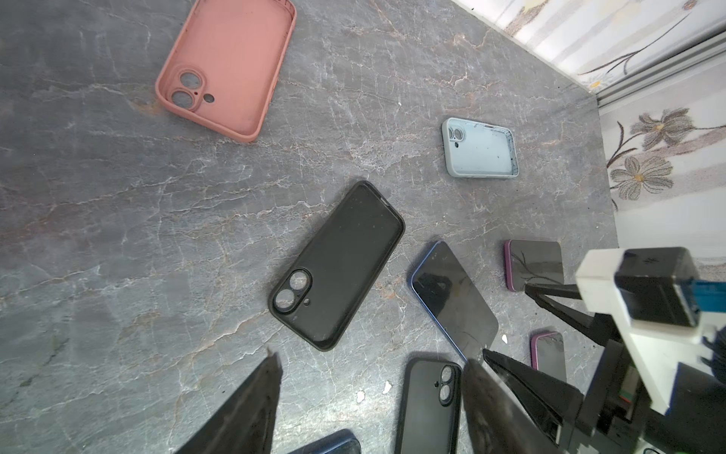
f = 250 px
offset fingertips→the light blue case located at (480, 152), gripper frame, all three axes
Answer in a sentence.
=> Shift 0.165 m to the right, 0.009 m up and 0.314 m forward.
What three-part shift, in the hand's frame, reaches the black phone case located at (427, 432)? Reply in plain English.
=> 0.061 m to the right, 0.217 m down and 0.085 m forward, gripper frame.
How far would my fingertips travel in a straight line to get to the pink case located at (230, 46)? Tell me briefly.
=> approx 0.271 m
